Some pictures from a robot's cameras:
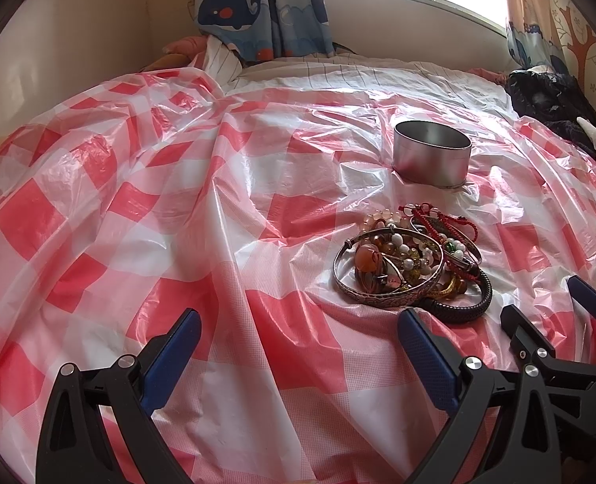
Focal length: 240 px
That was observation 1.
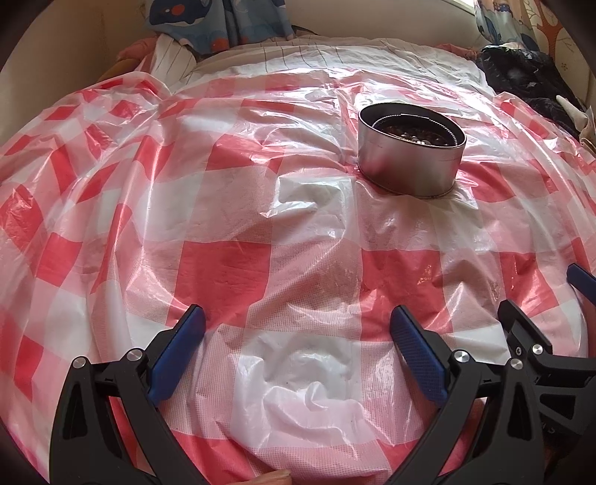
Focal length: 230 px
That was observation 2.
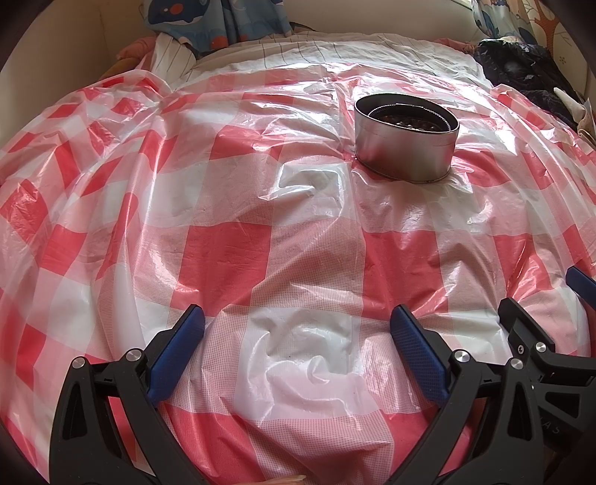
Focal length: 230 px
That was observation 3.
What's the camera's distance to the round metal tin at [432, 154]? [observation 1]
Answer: Around 21.1 centimeters
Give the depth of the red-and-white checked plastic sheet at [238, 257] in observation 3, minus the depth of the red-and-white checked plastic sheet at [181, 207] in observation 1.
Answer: -8.9 centimeters
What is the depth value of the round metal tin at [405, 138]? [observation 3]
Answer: Around 14.3 centimeters
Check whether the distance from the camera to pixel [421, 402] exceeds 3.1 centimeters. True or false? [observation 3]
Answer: True
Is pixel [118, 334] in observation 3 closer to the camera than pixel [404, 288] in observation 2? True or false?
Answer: True
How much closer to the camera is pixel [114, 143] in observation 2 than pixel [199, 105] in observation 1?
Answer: 17.5 centimeters
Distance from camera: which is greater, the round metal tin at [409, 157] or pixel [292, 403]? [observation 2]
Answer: The round metal tin at [409, 157]
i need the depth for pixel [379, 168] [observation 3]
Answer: Around 17.4 centimeters
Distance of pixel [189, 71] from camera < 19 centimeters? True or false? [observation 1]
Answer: False
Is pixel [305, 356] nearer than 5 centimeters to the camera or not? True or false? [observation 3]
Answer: False
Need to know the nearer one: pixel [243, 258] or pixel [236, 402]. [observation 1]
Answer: Pixel [236, 402]
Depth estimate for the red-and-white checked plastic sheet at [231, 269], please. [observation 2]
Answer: Around 12.1 centimeters
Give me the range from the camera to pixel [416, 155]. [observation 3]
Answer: Around 14.9 centimeters
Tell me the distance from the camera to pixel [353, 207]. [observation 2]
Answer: Around 14.2 centimeters
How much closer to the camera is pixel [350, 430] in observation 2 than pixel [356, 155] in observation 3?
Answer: 12.1 centimeters
